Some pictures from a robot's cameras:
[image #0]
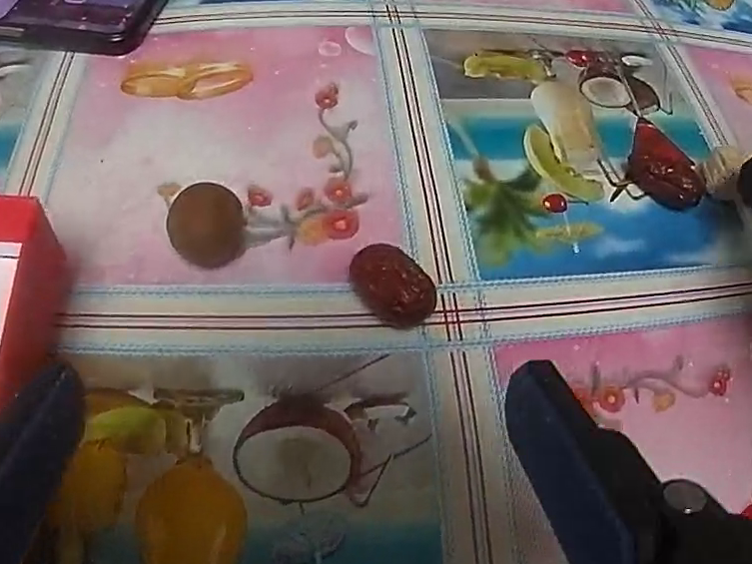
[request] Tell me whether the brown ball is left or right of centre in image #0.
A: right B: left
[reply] B
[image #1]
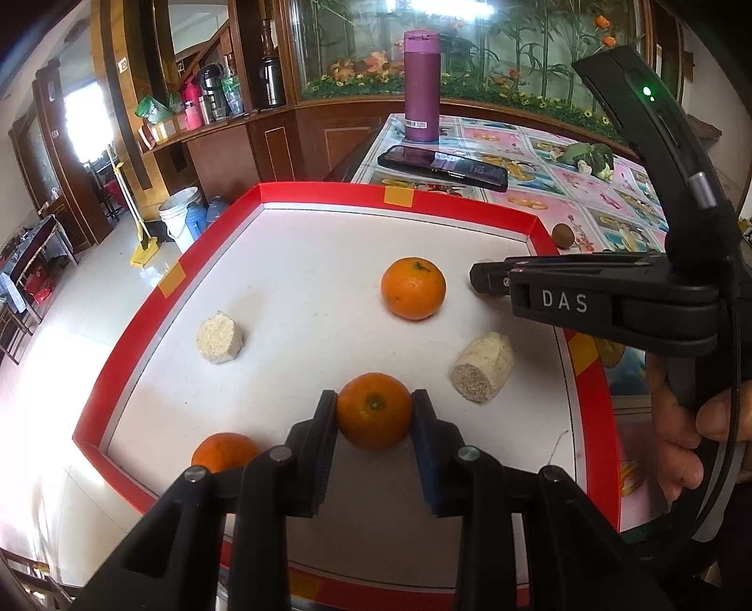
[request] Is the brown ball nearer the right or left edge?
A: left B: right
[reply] B
